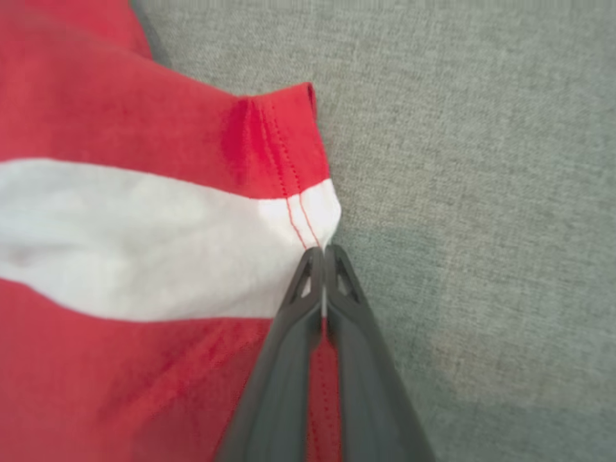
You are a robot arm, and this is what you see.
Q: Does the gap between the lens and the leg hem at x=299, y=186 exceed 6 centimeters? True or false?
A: True
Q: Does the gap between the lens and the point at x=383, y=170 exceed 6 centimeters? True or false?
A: True
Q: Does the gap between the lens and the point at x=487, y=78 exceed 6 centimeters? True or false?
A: True
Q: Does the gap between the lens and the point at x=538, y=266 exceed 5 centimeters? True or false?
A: True
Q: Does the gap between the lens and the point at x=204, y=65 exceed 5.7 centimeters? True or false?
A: True
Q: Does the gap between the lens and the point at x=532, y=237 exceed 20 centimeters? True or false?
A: False
